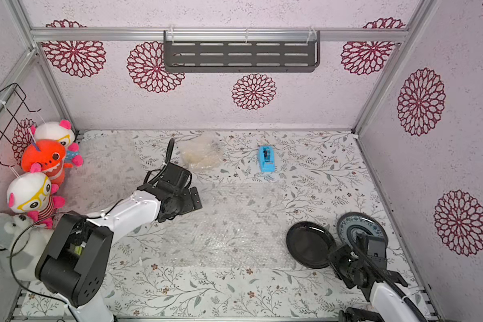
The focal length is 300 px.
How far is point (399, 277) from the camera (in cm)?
62.3
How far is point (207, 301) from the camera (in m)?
0.827
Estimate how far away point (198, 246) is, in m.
0.924
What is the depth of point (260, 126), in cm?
128.6
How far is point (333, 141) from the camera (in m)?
1.212
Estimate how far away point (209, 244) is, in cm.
92.8
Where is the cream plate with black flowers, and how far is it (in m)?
(200, 151), 1.117 m
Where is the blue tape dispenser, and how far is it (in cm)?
(266, 152), 110.9 cm
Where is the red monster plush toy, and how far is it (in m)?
(54, 166), 0.929 m
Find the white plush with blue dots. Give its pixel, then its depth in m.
(61, 130), 0.958 m
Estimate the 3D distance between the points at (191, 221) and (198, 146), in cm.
29.4
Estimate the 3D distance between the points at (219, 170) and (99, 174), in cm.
44.2
